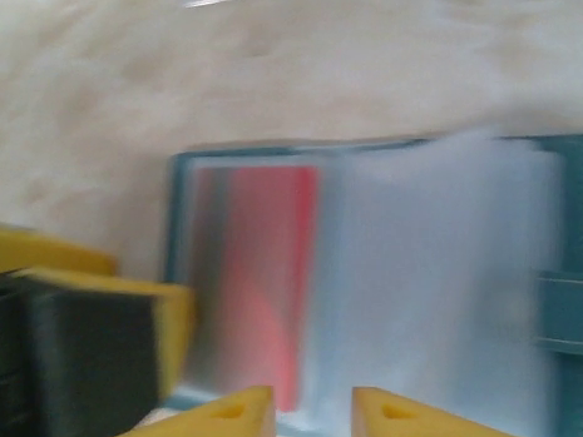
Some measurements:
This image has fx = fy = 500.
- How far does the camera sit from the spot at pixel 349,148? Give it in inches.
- It's about 7.0 in away.
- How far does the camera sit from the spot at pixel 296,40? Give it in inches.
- It's about 8.1 in away.
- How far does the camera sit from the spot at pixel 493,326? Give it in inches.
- It's about 5.6 in away.
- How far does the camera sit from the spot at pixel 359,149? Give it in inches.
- It's about 6.9 in away.
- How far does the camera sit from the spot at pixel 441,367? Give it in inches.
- It's about 5.7 in away.
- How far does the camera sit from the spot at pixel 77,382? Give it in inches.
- It's about 5.2 in away.
